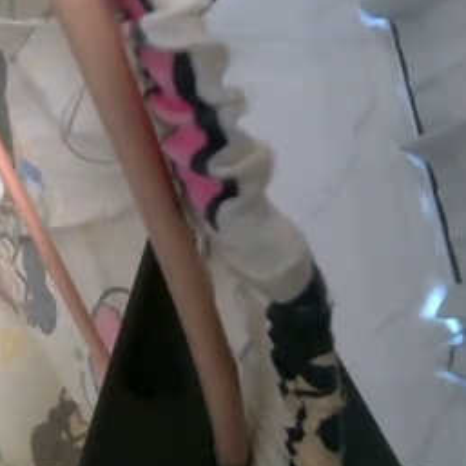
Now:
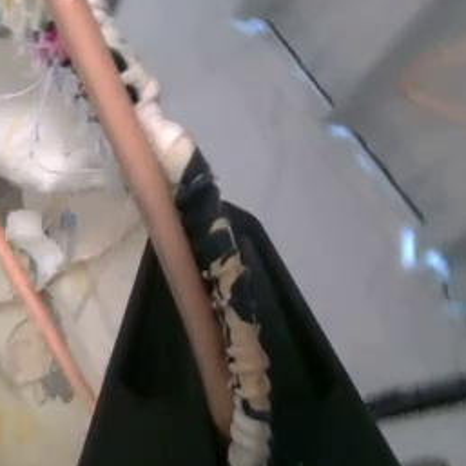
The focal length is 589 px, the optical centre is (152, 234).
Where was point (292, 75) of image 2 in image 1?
[394, 89]
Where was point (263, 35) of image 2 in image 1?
[379, 30]
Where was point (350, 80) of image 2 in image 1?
[450, 118]
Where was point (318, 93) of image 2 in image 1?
[410, 115]
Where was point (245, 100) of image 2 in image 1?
[337, 97]
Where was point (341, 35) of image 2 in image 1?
[462, 69]
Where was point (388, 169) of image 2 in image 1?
[447, 221]
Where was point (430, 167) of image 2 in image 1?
out of view
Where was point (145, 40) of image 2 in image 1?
out of view
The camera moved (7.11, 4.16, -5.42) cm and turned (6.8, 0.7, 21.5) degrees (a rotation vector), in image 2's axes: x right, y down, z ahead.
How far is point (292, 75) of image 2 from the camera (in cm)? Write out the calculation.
Match in image 1: (394, 89)
Lens distortion: small
With the camera's turn undone = (394, 89) rotated by (-6.8, -0.7, -21.5) degrees = (324, 86)
Shift in x = 324 − 292 = 32 px
Pixels from centre = 324 − 152 = 172 px
Depth = (focal length × move right − pixels from centre × move ahead) ÷ shift = (589 × 7.11 − 172 × (-5.42)) ÷ 32 = (4187.79 − (-932.24)) ÷ 32 = 5120.03 ÷ 32 = 160.0 cm
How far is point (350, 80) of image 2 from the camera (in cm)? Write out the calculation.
Match in image 1: (450, 118)
Lens distortion: small
With the camera's turn undone = (450, 118) rotated by (-6.8, -0.7, -21.5) degrees = (385, 92)
Shift in x = 385 − 350 = 35 px
Pixels from centre = 385 − 152 = 233 px
Depth = (focal length × move right − pixels from centre × move ahead) ÷ shift = (589 × 7.11 − 233 × (-5.42)) ÷ 35 = (4187.79 − (-1262.86)) ÷ 35 = 5450.65 ÷ 35 = 155.7 cm
